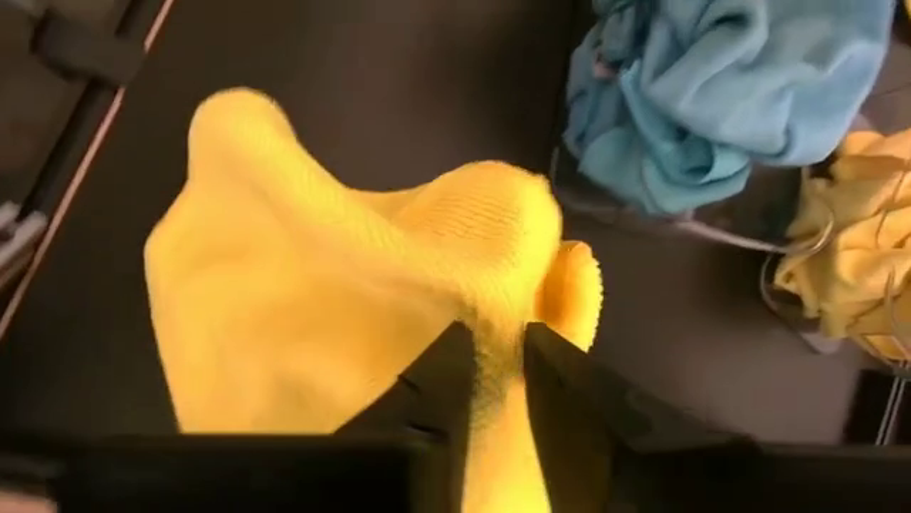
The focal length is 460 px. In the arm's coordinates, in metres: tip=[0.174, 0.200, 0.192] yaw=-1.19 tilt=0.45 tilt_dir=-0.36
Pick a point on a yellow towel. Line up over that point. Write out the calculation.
Yellow towel: pixel (342, 308)
Spot straight below the gripper: (501, 338)
Gap right in the picture ~ -0.035 m
Gap up in the picture ~ 0.007 m
Picture right, in the arm's axes = (cos(yaw), sin(yaw)) = (cos(-1.19), sin(-1.19)) = (0.372, -0.928)
Picture up, in the arm's axes = (-sin(yaw), cos(yaw)) = (0.928, 0.372)
Move = gap right * picture right + gap up * picture up = -0.035 * (0.372, -0.928) + 0.007 * (0.928, 0.372) = (-0.007, 0.035) m
Goal = tip + move = (0.174, 0.200) + (-0.007, 0.035) = (0.167, 0.235) m
Length of the move = sqrt((-0.007)**2 + 0.035**2) = 0.036 m
Lined up before moving (within 0.02 m)? 0.036 >= 0.02, so no
